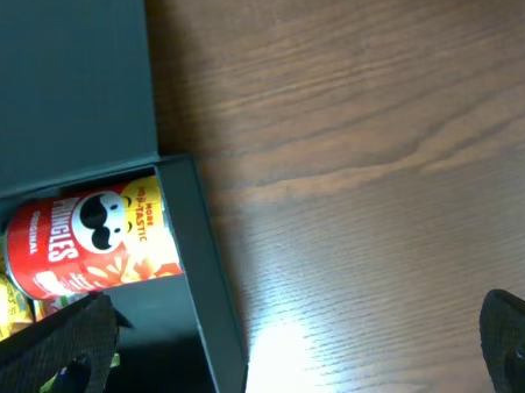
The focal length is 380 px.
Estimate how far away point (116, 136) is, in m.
0.208
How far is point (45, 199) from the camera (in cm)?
24.3
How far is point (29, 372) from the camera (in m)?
0.066
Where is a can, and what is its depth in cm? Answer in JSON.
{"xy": [90, 240], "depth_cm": 22.0}
